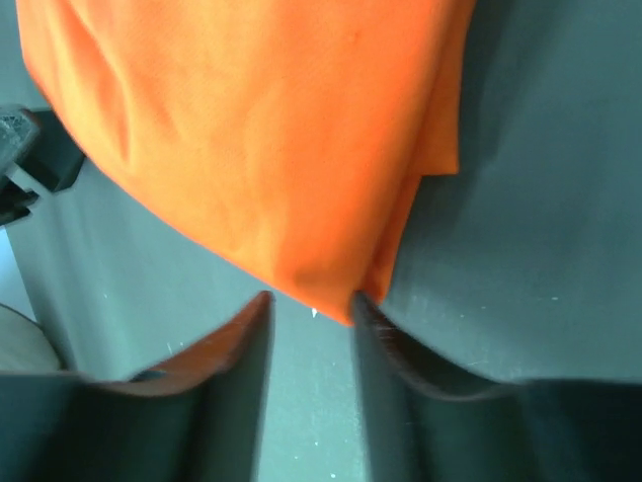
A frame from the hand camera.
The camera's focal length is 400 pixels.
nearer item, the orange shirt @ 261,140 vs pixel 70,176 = the orange shirt @ 261,140
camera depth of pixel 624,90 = 9.9 cm
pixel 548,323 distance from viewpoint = 12.6 cm
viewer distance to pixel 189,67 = 13.2 cm
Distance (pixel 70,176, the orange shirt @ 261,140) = 24.2 cm
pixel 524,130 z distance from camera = 11.5 cm
